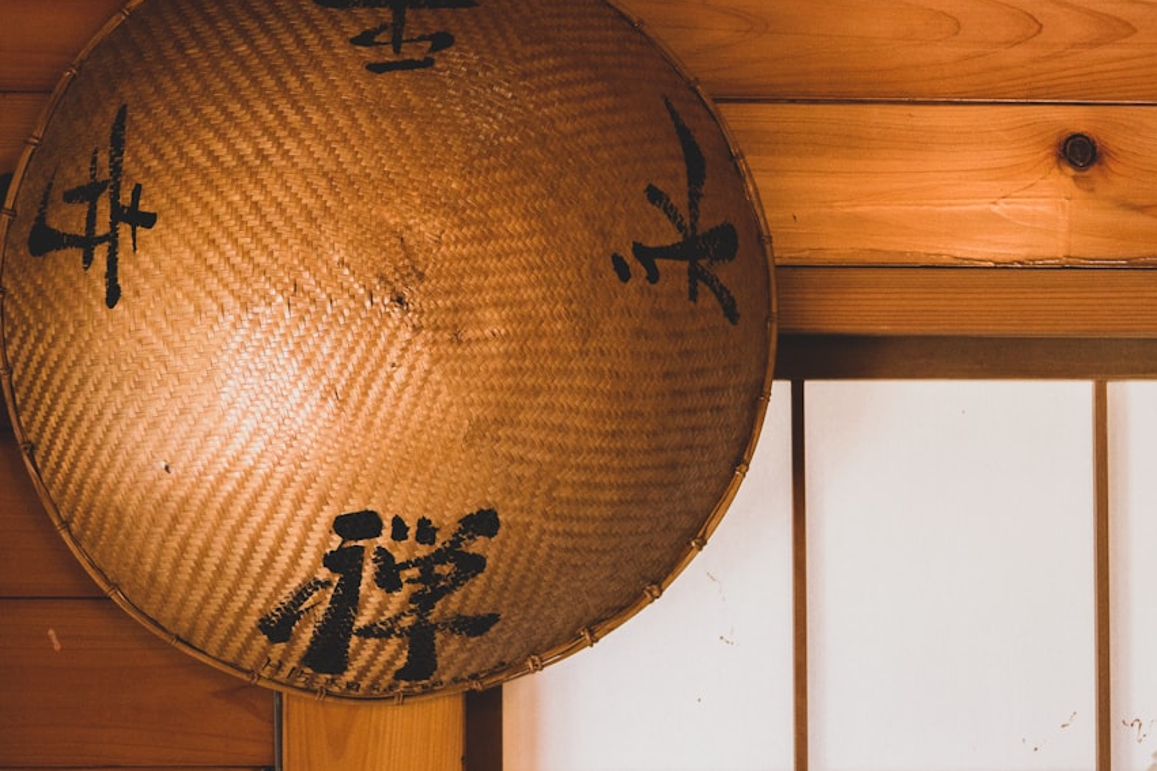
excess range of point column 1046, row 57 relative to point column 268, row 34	122 mm.
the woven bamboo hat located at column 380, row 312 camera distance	705 mm.
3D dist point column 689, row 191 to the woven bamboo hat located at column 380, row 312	212 mm.
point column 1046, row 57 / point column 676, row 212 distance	312 mm.
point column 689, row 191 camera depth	765 mm.
